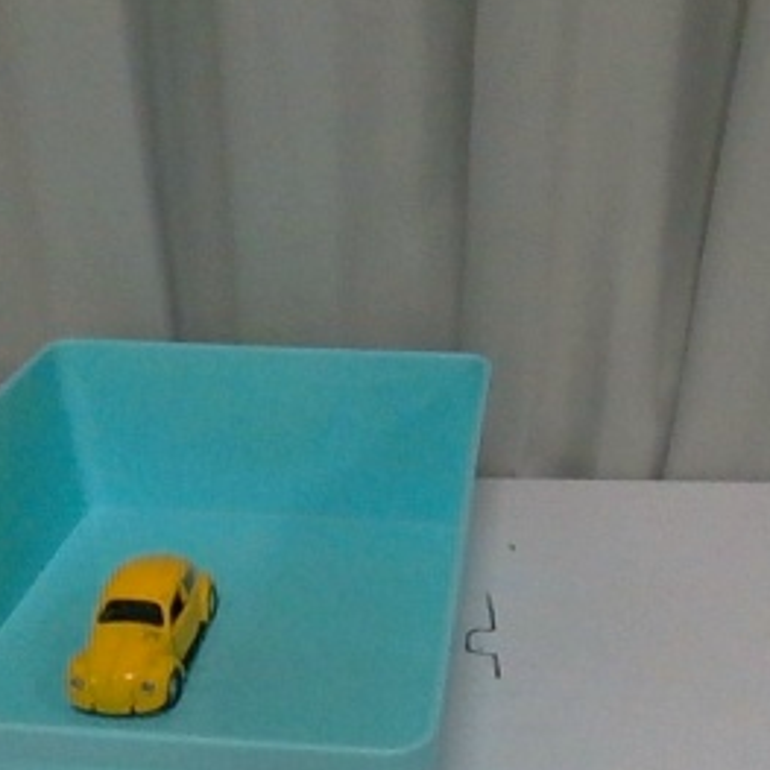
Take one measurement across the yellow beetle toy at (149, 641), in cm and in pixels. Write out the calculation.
Physical size: about 4.5 cm
Endpoints: (94, 615), (189, 661)
Apparent size = sqrt((189 - 94)^2 + (661 - 615)^2) = 106 px
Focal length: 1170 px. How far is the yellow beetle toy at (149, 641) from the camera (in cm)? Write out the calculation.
Distance from the camera = focal length * physical size / apparent size = 1170 * 4.5 / 106 = 49.7 cm
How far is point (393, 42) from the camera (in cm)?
54.7
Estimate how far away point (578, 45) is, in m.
0.538
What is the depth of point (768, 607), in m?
0.606
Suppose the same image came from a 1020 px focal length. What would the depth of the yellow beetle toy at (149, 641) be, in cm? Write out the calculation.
Distance from the camera = focal length * physical size / apparent size = 1020 * 4.5 / 106 = 43.3 cm
